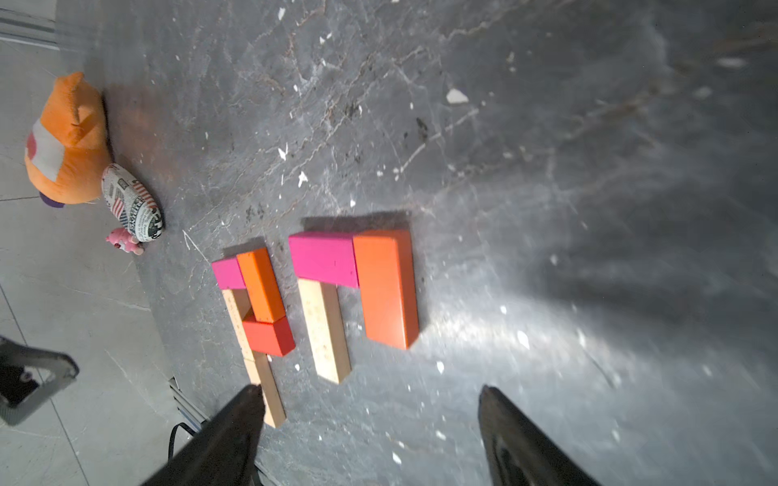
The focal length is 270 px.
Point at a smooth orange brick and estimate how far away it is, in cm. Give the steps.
Pixel: (382, 248)
Opposite edges: (381, 230), (391, 346)
Size in the image = √((391 - 381)² + (346 - 230)²) = 116 px
Actual size ≈ 6.3 cm
Distance from the camera = focal length · actual size / size in the image = 270 · 6.3 / 116 = 14.7 cm
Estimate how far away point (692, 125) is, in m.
0.083
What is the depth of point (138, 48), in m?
0.297
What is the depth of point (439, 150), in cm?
13.0
